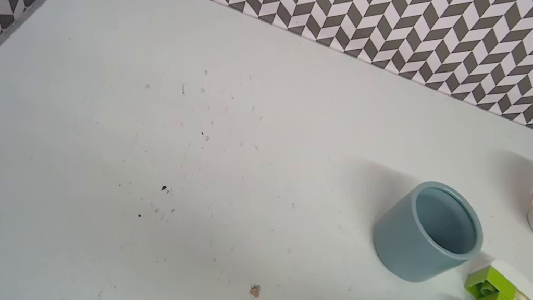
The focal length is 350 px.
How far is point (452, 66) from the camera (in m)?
0.565
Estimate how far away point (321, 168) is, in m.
0.422
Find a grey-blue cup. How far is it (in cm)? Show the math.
Location: (421, 250)
Edges: (388, 268), (468, 203)
Size in pixels = √((468 - 388)² + (268 - 203)²) = 103 px
Physical size ≈ 10.0 cm
Depth = focal length · physical size / size in pixels = 350 · 10.0 / 103 = 34.0 cm
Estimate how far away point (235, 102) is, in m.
0.447
